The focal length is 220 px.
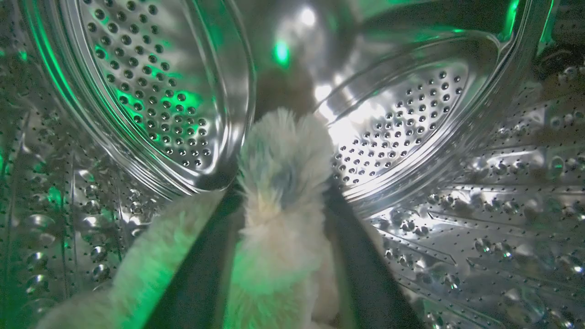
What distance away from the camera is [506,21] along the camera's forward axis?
237 mm

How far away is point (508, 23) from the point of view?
237 mm

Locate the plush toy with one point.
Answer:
(279, 247)

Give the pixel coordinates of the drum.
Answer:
[151, 105]

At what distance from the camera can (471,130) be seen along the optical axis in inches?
10.58

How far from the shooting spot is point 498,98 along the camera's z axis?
261 mm
